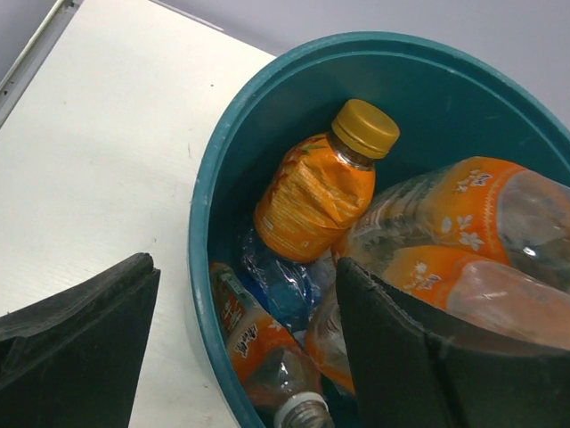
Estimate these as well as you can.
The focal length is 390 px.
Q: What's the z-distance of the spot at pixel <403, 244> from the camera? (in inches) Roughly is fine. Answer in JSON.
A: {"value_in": 9}
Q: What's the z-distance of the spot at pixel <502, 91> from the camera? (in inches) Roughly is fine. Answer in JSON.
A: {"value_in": 9}
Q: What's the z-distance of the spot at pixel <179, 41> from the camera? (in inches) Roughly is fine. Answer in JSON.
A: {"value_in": 20}
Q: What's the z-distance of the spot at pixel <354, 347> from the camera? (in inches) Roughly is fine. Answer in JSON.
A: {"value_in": 5}
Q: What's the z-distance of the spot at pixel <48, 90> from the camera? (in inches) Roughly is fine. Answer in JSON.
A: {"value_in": 17}
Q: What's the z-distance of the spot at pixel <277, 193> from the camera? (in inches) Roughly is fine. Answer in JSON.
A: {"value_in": 10}
